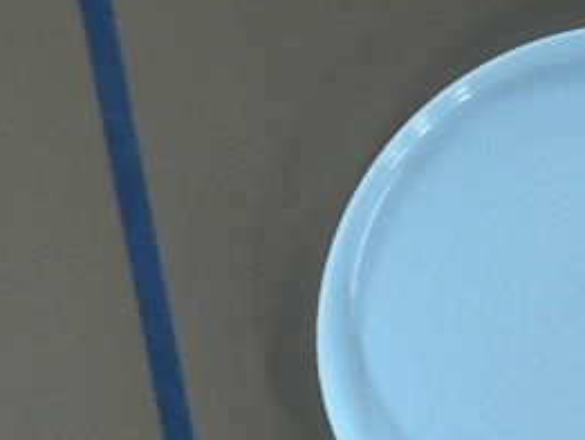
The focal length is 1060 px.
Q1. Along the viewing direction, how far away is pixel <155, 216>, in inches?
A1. Estimated at 13.1 in.

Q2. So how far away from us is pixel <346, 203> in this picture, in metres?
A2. 0.337 m or so.

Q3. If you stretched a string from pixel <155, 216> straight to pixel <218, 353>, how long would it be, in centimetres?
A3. The distance is about 4.9 cm.

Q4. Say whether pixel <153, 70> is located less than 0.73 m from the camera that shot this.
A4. yes

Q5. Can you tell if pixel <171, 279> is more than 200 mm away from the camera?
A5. yes

